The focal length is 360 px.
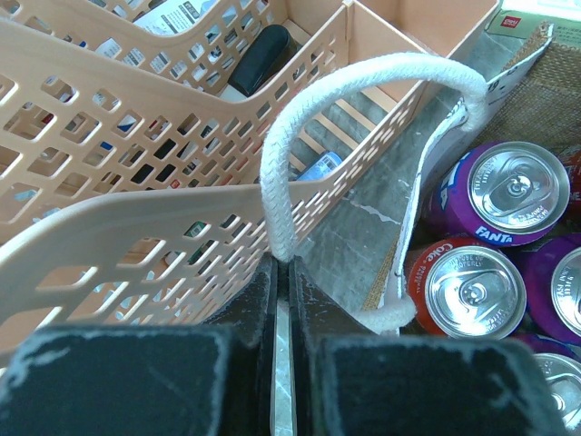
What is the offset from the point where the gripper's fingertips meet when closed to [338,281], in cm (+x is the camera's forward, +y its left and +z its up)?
(17.0, -4.2, -3.6)

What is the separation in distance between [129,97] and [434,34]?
276 mm

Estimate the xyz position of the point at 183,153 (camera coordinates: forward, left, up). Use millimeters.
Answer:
(243, 72, 46)

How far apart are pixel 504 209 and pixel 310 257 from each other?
16.6 centimetres

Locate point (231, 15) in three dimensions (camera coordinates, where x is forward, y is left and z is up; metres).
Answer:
(0.293, 0.048, 0.170)

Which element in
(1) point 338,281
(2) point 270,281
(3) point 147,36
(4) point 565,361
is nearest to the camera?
(2) point 270,281

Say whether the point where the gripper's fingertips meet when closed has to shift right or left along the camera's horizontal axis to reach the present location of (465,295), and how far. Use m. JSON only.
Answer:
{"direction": "right", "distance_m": 0.097}

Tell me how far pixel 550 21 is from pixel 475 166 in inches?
7.65

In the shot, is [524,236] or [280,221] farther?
[524,236]

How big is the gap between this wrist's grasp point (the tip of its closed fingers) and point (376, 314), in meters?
0.042

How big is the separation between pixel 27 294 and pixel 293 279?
0.078 metres

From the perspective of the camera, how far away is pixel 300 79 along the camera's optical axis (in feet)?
0.929

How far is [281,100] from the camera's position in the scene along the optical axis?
286mm

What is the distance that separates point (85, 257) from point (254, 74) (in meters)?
0.233

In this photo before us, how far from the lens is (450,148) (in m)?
0.223

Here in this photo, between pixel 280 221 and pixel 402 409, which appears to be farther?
pixel 280 221

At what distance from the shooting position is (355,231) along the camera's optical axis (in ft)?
1.057

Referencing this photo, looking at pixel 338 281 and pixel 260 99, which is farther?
pixel 338 281

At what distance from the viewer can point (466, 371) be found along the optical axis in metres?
0.033

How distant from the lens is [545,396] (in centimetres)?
3.1

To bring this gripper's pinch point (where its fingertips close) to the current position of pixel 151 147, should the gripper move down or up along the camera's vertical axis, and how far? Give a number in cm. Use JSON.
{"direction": "up", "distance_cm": 6.1}

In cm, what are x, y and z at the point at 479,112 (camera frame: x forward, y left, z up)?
(17.8, -9.6, 5.5)

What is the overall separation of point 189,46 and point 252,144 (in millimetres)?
91

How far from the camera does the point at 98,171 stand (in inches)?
7.22

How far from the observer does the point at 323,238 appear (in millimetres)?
325

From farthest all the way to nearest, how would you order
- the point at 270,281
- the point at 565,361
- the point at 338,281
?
the point at 338,281 > the point at 565,361 > the point at 270,281

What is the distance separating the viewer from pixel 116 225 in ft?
0.337
